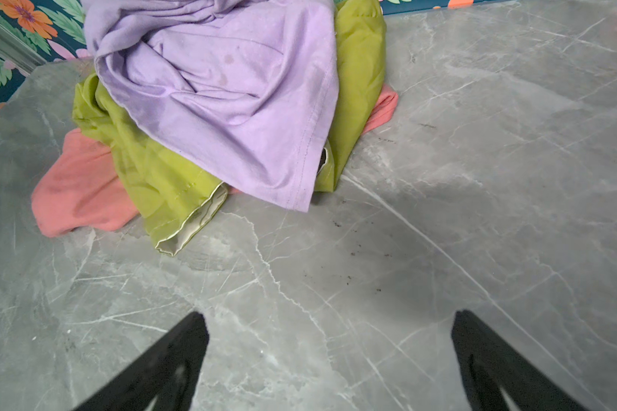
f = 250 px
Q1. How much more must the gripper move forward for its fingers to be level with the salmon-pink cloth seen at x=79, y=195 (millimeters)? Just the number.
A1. 164

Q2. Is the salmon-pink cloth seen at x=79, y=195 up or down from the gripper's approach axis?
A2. down

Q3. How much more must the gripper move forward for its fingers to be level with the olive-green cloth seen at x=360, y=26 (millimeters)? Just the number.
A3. 222

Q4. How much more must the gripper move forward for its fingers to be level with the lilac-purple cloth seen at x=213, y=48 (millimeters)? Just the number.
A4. 207

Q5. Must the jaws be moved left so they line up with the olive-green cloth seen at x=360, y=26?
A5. No

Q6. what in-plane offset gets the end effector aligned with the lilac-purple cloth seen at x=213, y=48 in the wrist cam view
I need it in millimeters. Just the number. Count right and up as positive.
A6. -106, +85

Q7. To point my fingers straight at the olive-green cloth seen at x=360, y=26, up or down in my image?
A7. up

